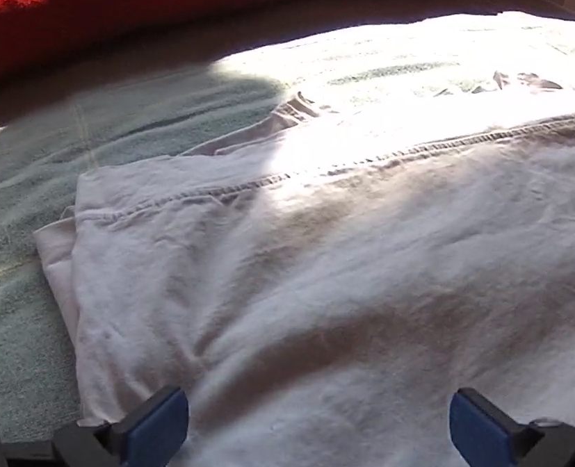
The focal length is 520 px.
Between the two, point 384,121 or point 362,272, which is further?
point 384,121

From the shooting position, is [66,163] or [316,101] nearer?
[66,163]

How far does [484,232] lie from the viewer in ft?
0.76

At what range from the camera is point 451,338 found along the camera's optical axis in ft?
0.62

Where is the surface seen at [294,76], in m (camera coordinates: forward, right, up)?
(0.408, 0.005, 0.128)

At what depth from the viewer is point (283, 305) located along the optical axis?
7.87 inches

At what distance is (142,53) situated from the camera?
0.48m

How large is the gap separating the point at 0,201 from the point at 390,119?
0.835 feet

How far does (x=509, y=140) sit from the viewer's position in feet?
0.97

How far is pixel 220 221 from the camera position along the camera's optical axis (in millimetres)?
244

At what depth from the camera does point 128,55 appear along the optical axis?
47.7 centimetres

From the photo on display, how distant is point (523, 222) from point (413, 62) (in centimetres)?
23.9

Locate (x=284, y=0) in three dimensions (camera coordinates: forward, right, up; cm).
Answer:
(56.9, -0.6, 27.6)

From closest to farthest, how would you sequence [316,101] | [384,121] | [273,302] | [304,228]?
1. [273,302]
2. [304,228]
3. [384,121]
4. [316,101]

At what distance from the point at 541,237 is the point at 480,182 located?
4.9 cm

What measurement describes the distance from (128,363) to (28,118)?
1.010 feet

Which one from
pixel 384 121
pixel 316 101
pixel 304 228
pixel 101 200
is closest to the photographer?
pixel 304 228

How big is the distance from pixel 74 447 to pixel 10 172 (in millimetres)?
301

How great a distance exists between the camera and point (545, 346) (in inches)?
7.23

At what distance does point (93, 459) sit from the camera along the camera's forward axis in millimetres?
77

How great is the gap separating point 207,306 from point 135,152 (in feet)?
0.54

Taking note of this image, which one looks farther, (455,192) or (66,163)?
(66,163)

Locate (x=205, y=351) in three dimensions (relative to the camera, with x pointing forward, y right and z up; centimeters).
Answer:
(18.4, -3.0, -4.2)
